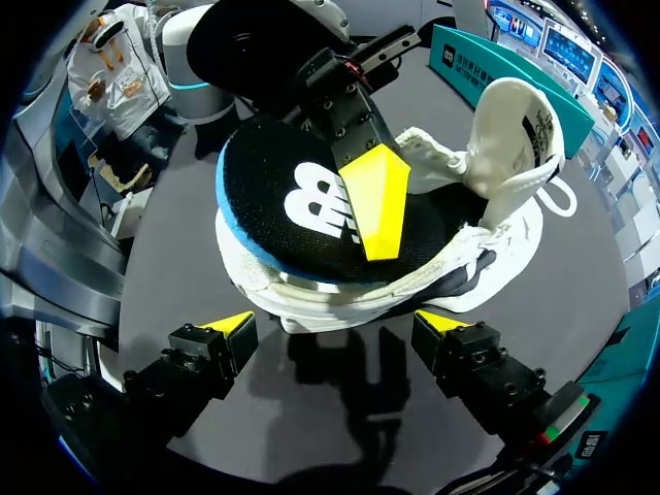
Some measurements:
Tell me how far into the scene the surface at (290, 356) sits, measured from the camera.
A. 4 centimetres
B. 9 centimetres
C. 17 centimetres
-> C.
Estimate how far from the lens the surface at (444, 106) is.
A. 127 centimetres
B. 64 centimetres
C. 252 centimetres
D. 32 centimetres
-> D.
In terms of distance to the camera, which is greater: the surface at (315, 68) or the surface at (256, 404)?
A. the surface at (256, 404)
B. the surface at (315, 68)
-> A.
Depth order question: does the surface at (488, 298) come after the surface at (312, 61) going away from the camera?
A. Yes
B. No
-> A.
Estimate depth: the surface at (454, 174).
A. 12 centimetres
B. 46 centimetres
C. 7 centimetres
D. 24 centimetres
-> A.
